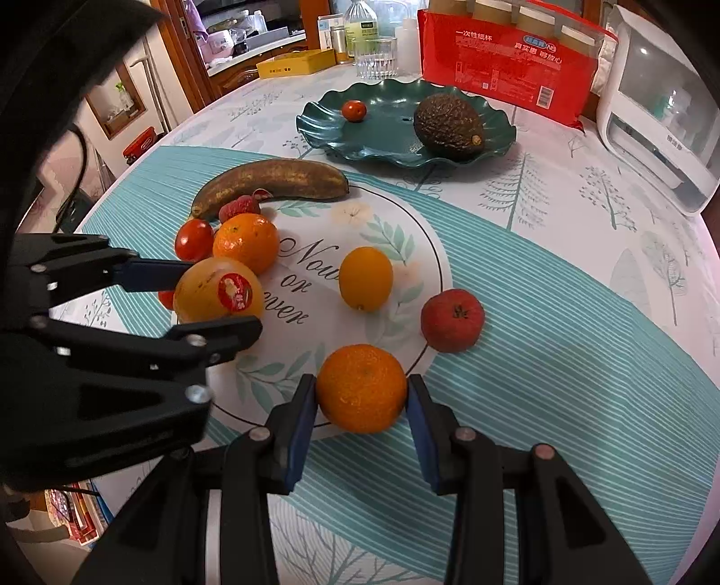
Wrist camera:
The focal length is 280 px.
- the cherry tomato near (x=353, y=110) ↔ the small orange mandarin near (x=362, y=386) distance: 12 in
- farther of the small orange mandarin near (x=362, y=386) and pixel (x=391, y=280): Pixel (x=391, y=280)
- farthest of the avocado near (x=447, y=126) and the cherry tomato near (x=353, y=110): The cherry tomato
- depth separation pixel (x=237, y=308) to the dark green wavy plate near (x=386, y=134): 5 in
